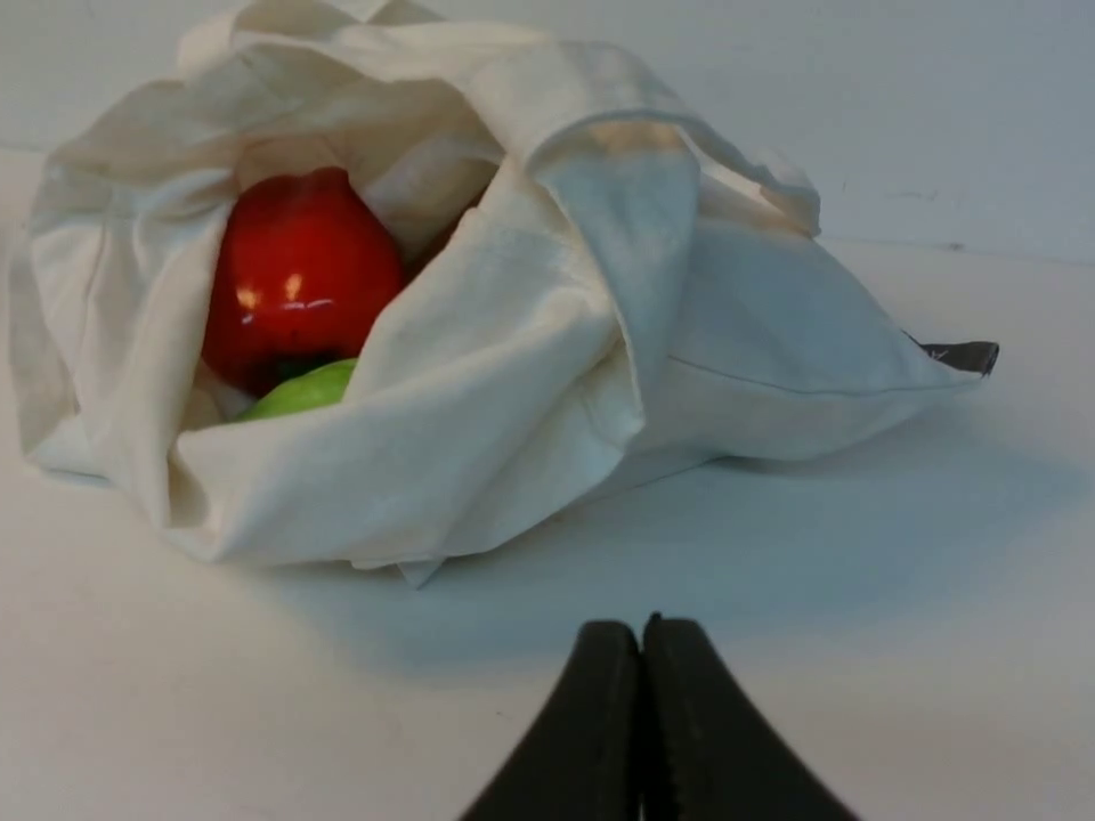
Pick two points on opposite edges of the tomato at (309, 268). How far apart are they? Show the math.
Real span ~ 5.5 cm
Endpoints: (210, 309), (389, 236)
Span in pixels = sqrt((389 - 210)**2 + (309 - 236)**2) = 193 px
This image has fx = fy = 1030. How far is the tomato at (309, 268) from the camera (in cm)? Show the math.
Distance = focal length * real span / span in pixels = 1030 * 5.5 / 193 = 29.4 cm
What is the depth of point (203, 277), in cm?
28.8
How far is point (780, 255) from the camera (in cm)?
29.0
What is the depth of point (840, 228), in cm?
52.1
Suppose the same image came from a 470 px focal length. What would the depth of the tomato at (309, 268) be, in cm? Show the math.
Distance = focal length * real span / span in pixels = 470 * 5.5 / 193 = 13.4 cm
